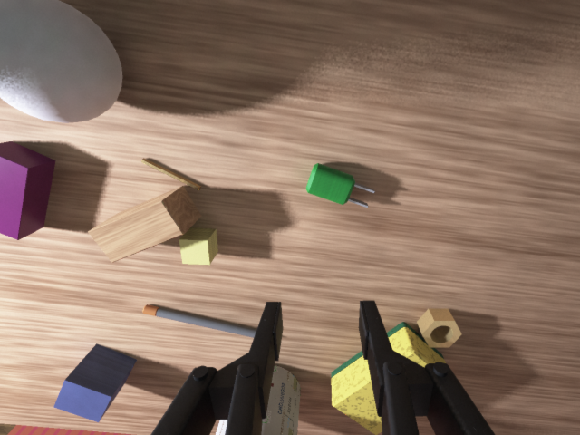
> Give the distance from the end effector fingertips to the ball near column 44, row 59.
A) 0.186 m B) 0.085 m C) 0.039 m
A)
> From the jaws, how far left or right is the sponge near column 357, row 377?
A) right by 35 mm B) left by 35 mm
A)
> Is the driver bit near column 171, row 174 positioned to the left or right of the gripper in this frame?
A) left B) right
A)
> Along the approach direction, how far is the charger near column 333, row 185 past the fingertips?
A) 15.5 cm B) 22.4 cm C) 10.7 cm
C)
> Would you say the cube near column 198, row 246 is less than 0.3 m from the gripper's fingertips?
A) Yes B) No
A)
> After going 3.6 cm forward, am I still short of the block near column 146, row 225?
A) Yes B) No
A)
